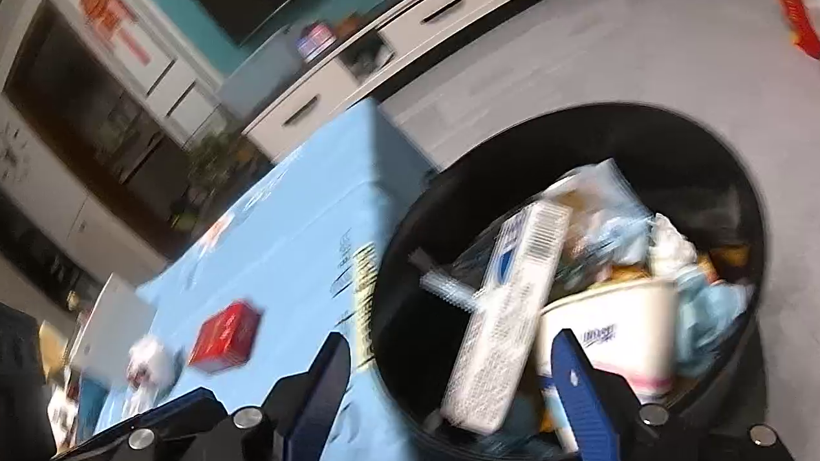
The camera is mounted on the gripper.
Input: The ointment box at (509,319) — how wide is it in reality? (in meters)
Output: 0.037 meters
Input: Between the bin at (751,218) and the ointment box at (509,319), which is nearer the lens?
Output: the bin
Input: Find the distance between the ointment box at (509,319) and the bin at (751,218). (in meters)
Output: 0.134 meters
